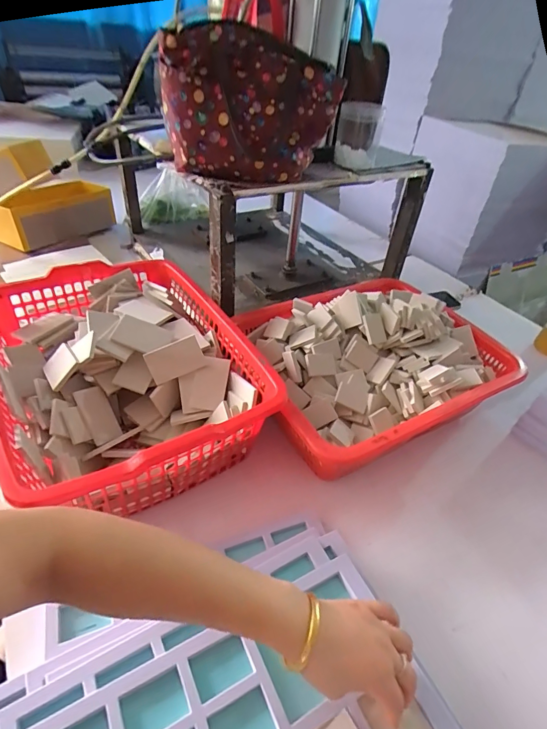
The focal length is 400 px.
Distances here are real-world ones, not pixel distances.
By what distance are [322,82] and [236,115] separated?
5.48 inches

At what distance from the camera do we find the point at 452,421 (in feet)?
2.435

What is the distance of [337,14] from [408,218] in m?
0.395

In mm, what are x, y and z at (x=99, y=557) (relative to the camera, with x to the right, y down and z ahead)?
(-134, 149, 306)

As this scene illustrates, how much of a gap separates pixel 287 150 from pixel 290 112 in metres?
0.051

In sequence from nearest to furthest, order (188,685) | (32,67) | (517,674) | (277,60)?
(188,685), (517,674), (277,60), (32,67)

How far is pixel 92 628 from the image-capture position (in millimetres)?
452

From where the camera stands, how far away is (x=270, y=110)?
0.586 metres

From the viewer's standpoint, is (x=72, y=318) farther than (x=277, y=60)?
Yes

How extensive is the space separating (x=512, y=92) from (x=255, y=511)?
1542 mm

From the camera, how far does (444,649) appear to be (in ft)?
1.579

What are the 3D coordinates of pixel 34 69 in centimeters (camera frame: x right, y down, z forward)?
(-124.6, -153.4, 206.3)

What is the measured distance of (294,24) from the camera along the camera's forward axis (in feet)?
2.064

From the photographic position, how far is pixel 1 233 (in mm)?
1096

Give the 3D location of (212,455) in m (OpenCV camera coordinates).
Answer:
(-0.087, 0.130, 0.567)

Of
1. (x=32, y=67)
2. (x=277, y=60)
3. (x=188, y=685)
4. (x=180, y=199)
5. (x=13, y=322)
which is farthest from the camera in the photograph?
(x=32, y=67)

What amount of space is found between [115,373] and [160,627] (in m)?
0.387

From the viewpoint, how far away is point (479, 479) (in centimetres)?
67.3

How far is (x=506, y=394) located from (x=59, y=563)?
83.0 centimetres

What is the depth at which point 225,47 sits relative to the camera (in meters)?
0.520

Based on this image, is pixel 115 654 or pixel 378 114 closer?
pixel 115 654

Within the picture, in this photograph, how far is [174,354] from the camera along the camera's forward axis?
647mm

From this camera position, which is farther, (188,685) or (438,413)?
(438,413)
